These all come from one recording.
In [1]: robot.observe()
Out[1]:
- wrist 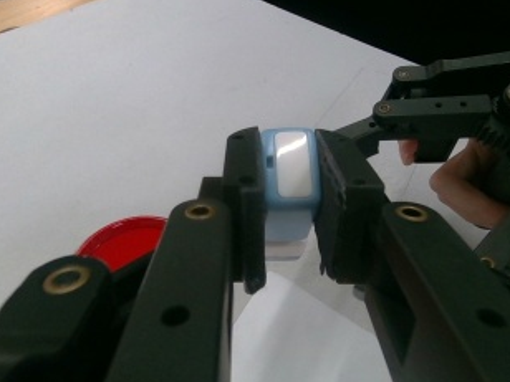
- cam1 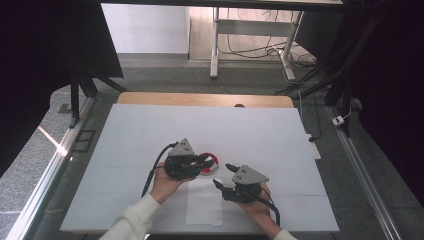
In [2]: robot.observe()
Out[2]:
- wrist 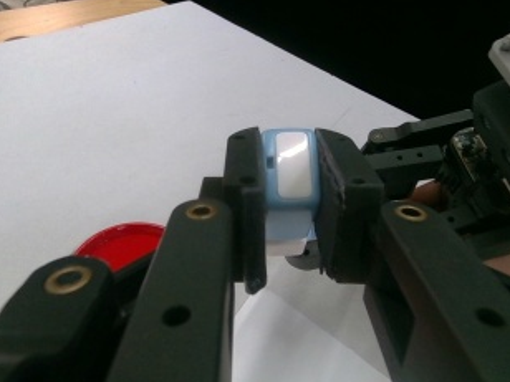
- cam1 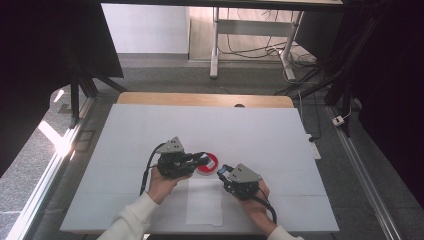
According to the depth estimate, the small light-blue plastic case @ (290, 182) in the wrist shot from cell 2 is 4.0 in from the camera.
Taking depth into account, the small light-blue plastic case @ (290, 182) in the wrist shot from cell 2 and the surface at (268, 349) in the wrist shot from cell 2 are 5.4 in apart.
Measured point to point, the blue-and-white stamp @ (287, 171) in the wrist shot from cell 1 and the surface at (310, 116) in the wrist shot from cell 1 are 9.3 in apart.
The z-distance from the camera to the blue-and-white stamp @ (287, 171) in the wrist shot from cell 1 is 4.2 in.
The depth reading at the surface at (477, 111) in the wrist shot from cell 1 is 6.2 in.
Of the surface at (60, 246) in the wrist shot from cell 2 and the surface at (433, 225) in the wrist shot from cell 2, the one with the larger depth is the surface at (60, 246) in the wrist shot from cell 2.
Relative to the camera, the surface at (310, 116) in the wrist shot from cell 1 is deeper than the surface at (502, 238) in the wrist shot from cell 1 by 7.7 in.
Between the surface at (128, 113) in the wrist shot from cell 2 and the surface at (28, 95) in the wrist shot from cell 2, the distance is 3.1 in.
